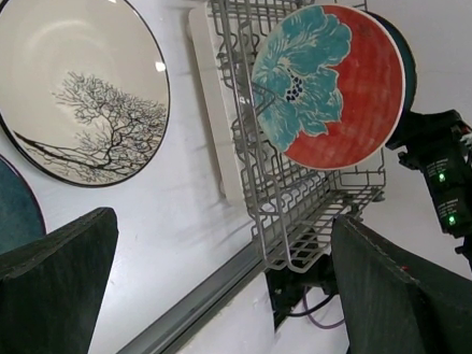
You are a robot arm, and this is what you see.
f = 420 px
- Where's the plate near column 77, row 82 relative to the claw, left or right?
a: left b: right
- a
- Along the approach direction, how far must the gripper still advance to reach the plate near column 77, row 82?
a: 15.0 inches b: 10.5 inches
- b
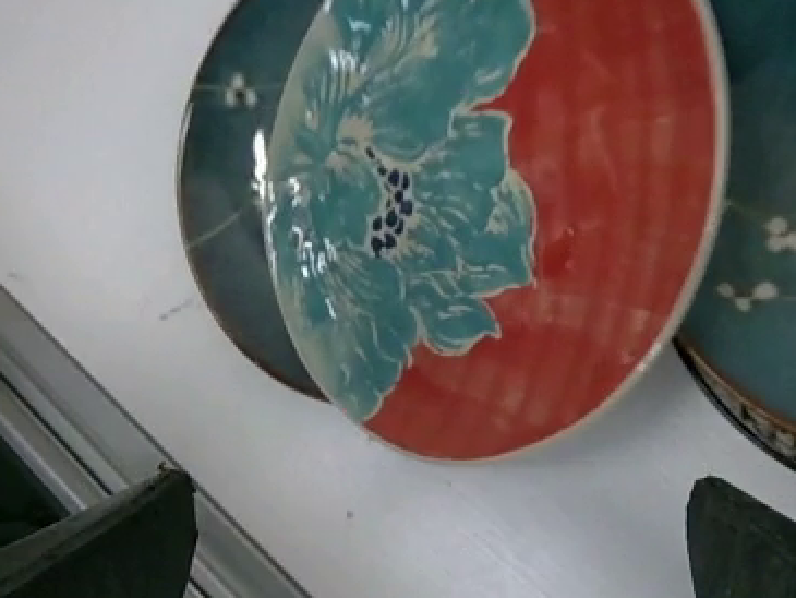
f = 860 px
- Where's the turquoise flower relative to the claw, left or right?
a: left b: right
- a
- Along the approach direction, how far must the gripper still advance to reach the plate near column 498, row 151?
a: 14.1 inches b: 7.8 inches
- b
